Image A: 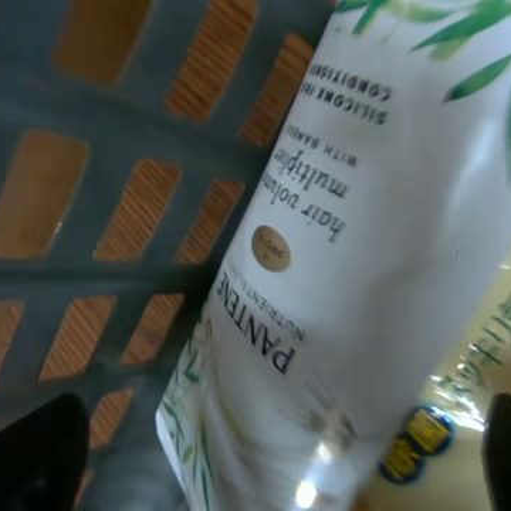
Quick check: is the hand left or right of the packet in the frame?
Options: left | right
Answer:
left
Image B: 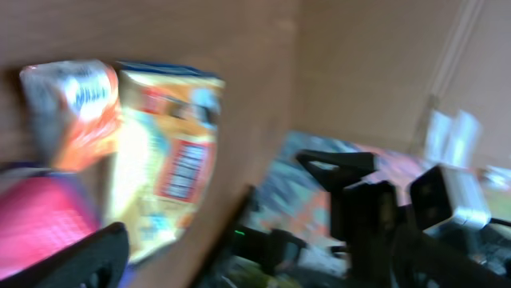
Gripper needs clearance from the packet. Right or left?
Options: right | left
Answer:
right
